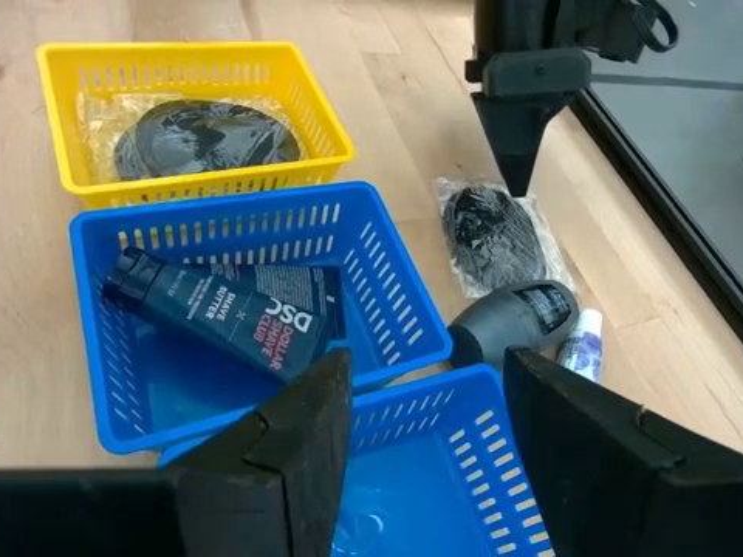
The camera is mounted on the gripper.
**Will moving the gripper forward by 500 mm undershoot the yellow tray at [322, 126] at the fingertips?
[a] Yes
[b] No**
b

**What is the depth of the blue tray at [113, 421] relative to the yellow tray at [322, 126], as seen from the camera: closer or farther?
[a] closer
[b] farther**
a

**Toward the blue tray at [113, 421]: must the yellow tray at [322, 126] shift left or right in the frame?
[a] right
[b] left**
b

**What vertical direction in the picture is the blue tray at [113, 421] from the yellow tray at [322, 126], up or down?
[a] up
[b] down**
b

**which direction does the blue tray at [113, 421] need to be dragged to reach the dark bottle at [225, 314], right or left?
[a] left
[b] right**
b

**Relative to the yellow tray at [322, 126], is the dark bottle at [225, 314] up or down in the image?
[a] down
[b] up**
a

